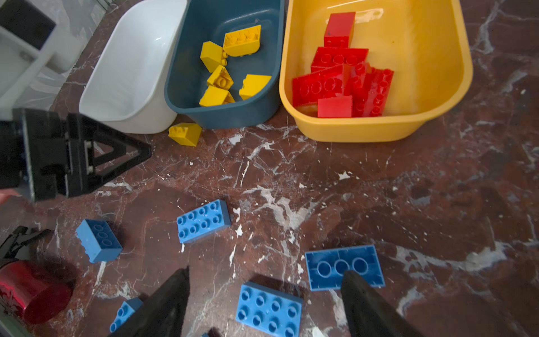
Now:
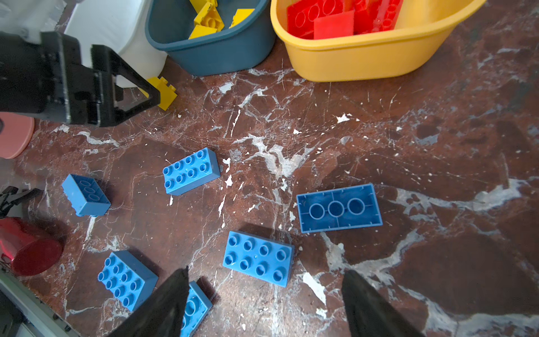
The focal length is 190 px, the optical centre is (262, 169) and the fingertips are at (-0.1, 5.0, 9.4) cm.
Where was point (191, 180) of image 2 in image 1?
[204, 231]
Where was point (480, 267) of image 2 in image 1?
[476, 327]
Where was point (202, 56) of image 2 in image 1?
[214, 117]
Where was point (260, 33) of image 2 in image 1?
[268, 100]
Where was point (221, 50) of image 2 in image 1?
[232, 114]
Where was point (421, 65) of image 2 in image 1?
[411, 133]
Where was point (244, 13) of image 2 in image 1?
[253, 80]
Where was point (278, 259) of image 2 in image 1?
[289, 317]
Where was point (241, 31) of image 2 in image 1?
[250, 103]
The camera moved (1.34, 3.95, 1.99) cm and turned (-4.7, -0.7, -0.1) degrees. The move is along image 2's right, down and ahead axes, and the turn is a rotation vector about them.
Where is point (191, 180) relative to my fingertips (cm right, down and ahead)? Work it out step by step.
Same point in image 1: (204, 231)
Lens distortion: small, but non-square pixels can throw off triangulation
Depth ≈ 21.8 cm
Right of the camera = (x − centre x) × depth ÷ focal length = (191 − 262) × 21.8 ÷ 190 = -8.1 cm
Down from the camera = (y − centre y) × depth ÷ focal length = (180 − 169) × 21.8 ÷ 190 = 1.3 cm
Offset = (right, down, depth) − fingertips = (-8.1, 1.3, 21.8) − (-0.1, 5.0, 9.4) = (-8.0, -3.7, 12.4) cm
If I closed now, would that point be between the fingertips? no
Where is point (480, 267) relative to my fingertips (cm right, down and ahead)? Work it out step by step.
Same point in image 1: (476, 327)
Lens distortion: small, but non-square pixels can throw off triangulation
Depth ≈ 14.4 cm
Right of the camera ≈ 16.6 cm
Down from the camera ≈ 6.9 cm
Offset = (right, down, depth) − fingertips = (16.6, 6.9, 14.4) − (-0.1, 5.0, 9.4) = (16.7, 1.9, 5.0) cm
If I closed now, would that point be between the fingertips? no
